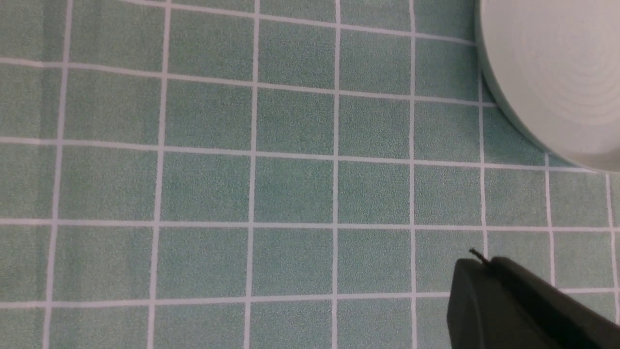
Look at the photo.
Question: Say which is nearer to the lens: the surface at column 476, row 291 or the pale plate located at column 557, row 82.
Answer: The nearer one is the surface at column 476, row 291.

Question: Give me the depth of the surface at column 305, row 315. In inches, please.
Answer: Approximately 9.5 in.

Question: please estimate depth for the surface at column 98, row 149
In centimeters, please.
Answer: The surface at column 98, row 149 sits about 22.2 cm away.

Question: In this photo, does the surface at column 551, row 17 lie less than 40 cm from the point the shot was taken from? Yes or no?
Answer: Yes.

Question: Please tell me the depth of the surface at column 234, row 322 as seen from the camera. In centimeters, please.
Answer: I'd estimate 23.2 cm.

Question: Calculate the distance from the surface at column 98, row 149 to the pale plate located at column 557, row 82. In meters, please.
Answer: Somewhere around 0.289 m.

